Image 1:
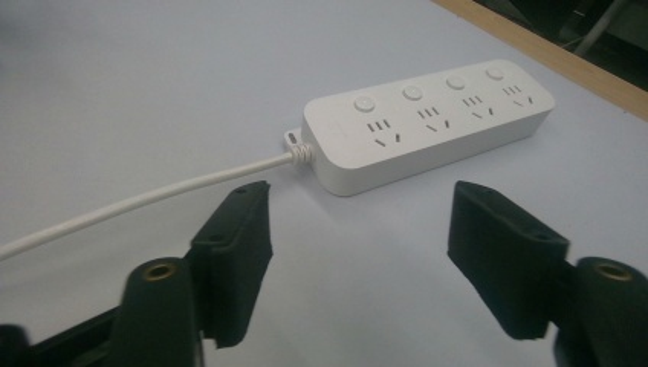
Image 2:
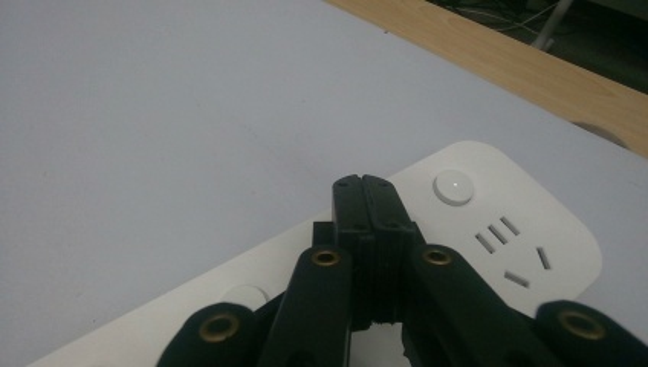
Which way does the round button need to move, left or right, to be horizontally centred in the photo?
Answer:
Left
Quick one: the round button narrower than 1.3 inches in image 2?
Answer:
Yes
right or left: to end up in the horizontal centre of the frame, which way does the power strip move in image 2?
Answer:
Left
